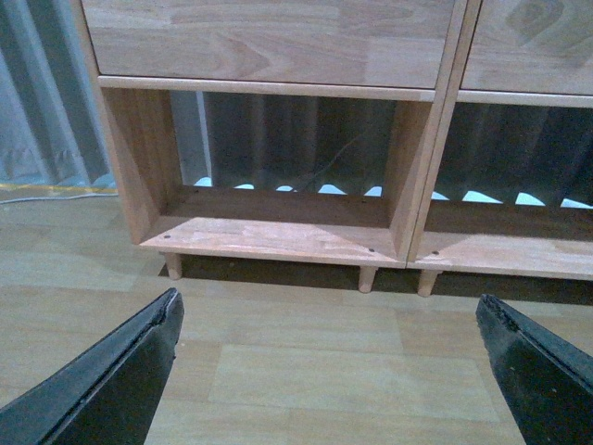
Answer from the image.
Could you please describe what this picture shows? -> The picture shows light wooden units with open lower sections standing on a pale plank floor, with a bluish-grey curtain behind them and two dark gripper fingers in the foreground.
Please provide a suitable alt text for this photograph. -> Wooden furniture with open lower compartments stands on short legs in front of a curtain.
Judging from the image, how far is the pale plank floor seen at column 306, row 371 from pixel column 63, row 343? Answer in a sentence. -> Taking depth into account, the pale plank floor seen at column 306, row 371 and pixel column 63, row 343 are 47.7 cm apart.
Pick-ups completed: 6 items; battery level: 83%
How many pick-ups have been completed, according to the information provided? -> According to the information provided, 6 items have been picked up.
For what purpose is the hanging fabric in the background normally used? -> A curtain is normally used to block light or to provide privacy.
